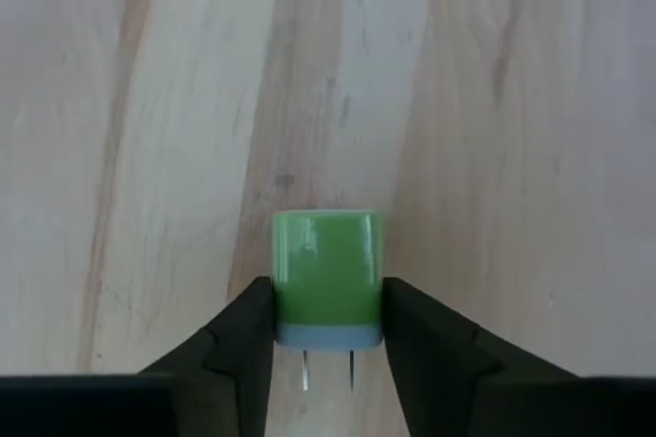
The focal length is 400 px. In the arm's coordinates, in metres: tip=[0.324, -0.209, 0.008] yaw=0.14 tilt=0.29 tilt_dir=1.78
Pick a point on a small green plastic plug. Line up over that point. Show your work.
Small green plastic plug: at (324, 279)
Spot straight below the gripper: (324, 291)
Gap right in the image ≈ -0.001 m
Gap up in the image ≈ 0.006 m
Image right, in the arm's axes = (cos(yaw), sin(yaw)) = (cos(0.14), sin(0.14)) = (0.990, 0.140)
Image up, in the arm's axes = (-sin(yaw), cos(yaw)) = (-0.140, 0.990)
Move = gap right · image right + gap up · image up = -0.001 · (0.990, 0.140) + 0.006 · (-0.140, 0.990) = (-0.002, 0.006) m
Goal = tip + move = (0.324, -0.209) + (-0.002, 0.006) = (0.322, -0.203) m
Length of the move = √((-0.002)² + 0.006²) = 0.006 m
Lined up before the move (within 0.02 m)? 0.006 < 0.02, so yes
